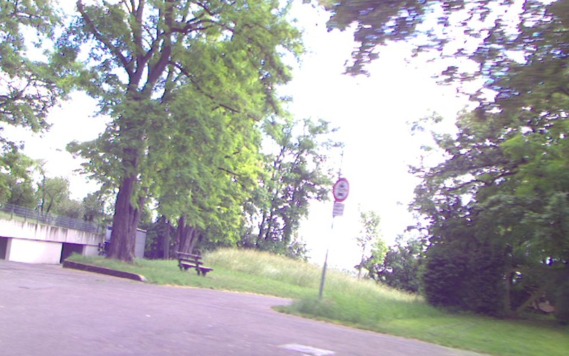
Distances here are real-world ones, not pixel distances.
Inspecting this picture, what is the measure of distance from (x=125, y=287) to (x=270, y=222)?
44087 millimetres

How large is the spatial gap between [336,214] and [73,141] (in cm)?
2018

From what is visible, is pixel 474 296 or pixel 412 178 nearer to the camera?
pixel 474 296

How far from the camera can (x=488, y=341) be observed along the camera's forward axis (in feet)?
42.0

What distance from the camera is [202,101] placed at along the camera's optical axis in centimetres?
2014

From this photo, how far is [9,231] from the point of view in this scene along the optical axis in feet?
134

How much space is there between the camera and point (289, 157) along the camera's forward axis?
2387 inches

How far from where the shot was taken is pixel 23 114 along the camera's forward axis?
114 ft

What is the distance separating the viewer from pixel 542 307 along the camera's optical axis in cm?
2145

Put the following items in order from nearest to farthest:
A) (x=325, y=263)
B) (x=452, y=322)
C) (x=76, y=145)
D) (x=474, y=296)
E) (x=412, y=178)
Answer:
1. (x=452, y=322)
2. (x=474, y=296)
3. (x=412, y=178)
4. (x=76, y=145)
5. (x=325, y=263)

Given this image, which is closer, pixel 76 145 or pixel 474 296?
pixel 474 296

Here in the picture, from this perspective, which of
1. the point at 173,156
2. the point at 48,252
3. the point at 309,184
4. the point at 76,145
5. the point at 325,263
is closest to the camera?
the point at 173,156

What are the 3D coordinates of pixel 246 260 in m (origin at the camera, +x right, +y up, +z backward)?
(-2.10, -4.31, -32.11)

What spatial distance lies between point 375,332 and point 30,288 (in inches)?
265

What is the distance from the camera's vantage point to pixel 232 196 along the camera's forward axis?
44557 mm

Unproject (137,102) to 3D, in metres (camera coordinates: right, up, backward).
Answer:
(-4.75, 2.32, -19.11)

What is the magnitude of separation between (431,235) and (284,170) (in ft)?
120

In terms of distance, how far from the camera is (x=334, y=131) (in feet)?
200

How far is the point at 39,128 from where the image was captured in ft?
114

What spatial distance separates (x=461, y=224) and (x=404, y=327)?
394 inches

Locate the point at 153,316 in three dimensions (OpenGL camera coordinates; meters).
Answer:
(-2.07, -2.10, -9.14)

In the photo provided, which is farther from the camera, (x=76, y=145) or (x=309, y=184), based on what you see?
(x=309, y=184)

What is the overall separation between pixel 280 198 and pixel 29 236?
23303 millimetres
